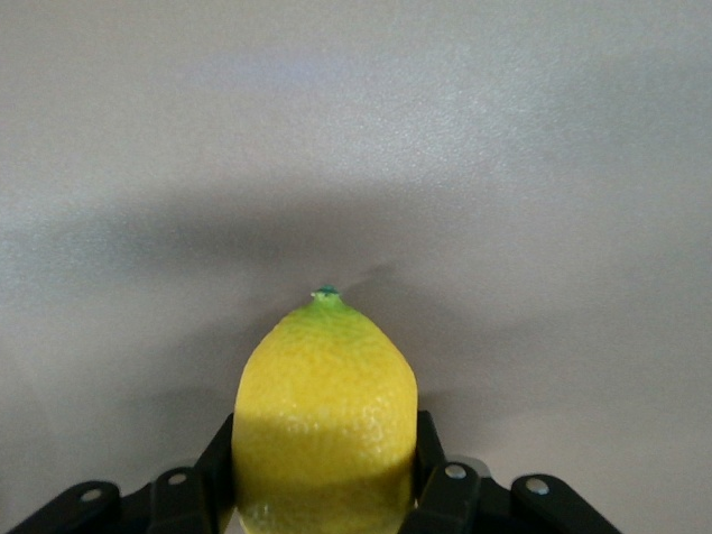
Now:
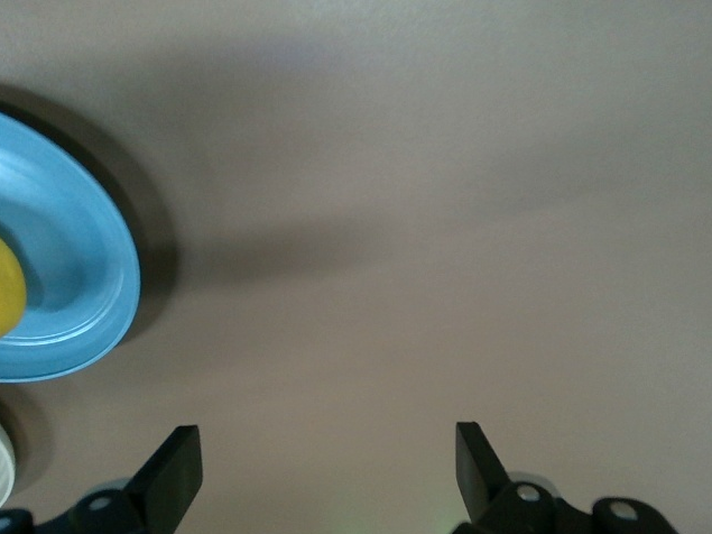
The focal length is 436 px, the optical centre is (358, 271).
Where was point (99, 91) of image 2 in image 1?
out of view
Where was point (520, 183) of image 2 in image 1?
[567, 387]
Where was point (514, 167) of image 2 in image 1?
[550, 361]
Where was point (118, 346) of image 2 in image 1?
out of view
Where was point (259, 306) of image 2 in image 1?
out of view
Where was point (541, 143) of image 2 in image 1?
[592, 317]
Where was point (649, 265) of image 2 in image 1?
out of view
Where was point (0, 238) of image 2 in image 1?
out of view
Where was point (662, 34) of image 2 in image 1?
out of view
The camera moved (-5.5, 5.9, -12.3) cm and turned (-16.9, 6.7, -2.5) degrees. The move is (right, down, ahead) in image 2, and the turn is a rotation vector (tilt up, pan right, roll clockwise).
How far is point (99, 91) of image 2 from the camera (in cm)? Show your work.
Match in image 1: out of view, so can't triangulate
Depth: about 25.5 cm
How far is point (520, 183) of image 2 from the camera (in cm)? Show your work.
Match in image 1: (567, 387)
Lens distortion: small
Without the rotation = (567, 387) rotated by (16.9, -6.7, 2.5) degrees = (499, 261)
Shift in y = 261 - 183 = 78 px
Pixels from centre = 261 - 271 = -10 px
Depth = (focal length * move down - pixels from centre * move ahead) / shift = (436 * 5.9 - (-10) * (-12.3)) / 78 = (2572.4 - 123) / 78 = 2449.4 / 78 = 31.4 cm
